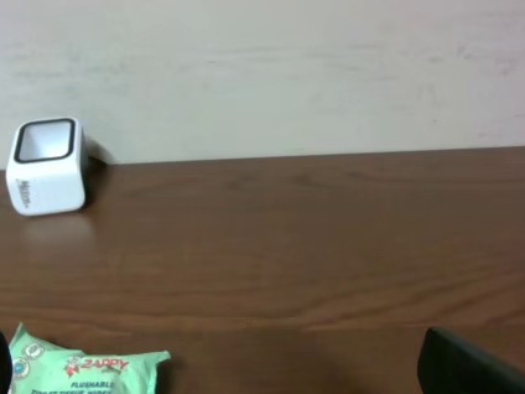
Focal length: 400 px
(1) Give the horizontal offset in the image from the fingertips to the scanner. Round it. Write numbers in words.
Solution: Nineteen centimetres to the left
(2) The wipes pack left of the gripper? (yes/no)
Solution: Yes
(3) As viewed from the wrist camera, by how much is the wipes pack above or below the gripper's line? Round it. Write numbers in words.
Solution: Thirteen centimetres down
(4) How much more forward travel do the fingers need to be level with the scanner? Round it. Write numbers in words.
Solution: Thirty-eight centimetres
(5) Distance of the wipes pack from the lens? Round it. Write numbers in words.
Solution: Twenty-five centimetres
